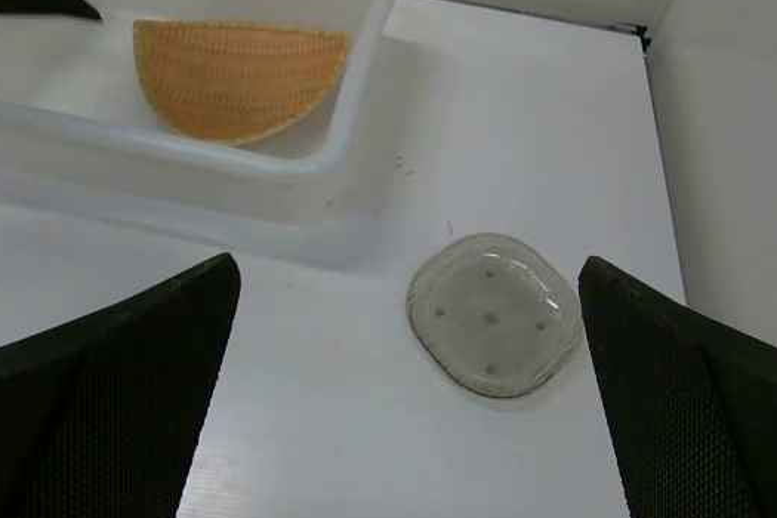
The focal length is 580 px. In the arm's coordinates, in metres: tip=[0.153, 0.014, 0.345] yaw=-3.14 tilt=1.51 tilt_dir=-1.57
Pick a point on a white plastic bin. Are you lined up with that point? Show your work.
White plastic bin: at (54, 126)
Where the gripper would land if it went straight down: (372, 492)
Gap right in the image ≈ -0.253 m
Gap up in the image ≈ 0.215 m
Image right, in the arm's axes = (cos(yaw), sin(yaw)) = (cos(-3.14), sin(-3.14)) = (-1.000, -0.002)
Image up, in the arm's axes = (-sin(yaw), cos(yaw)) = (0.002, -1.000)
Move = gap right × image right + gap up × image up = -0.253 × (-1.000, -0.002) + 0.215 × (0.002, -1.000) = (0.253, -0.214) m
New position = tip + move = (0.153, 0.014) + (0.253, -0.214) = (0.406, -0.200) m
Distance to move = √(0.253² + (-0.214)²) = 0.331 m
Lined up (within 0.02 m)? 0.331 ≥ 0.02, so no
